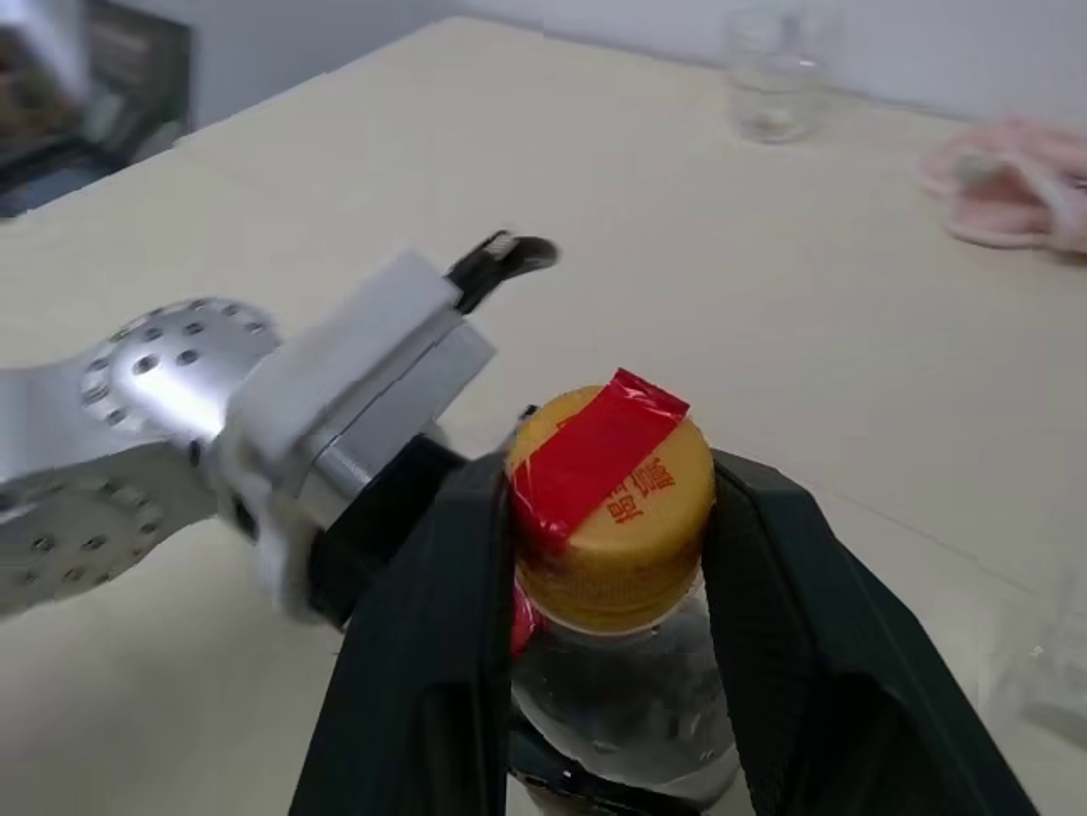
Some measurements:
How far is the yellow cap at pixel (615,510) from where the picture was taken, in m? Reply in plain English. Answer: In this image, the depth of the yellow cap at pixel (615,510) is roughly 0.087m.
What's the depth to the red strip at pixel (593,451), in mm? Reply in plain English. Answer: Measured from the camera, the red strip at pixel (593,451) is 86mm away.
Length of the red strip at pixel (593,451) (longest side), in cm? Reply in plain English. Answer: The estimate for the length of the red strip at pixel (593,451) is 2.5cm.
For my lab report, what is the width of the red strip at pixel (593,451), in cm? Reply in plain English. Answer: For the red strip at pixel (593,451), the width is 1.1cm.
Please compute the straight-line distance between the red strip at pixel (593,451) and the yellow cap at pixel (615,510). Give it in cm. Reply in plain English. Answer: Going straight from the red strip at pixel (593,451) to the yellow cap at pixel (615,510) covers 0.8cm.
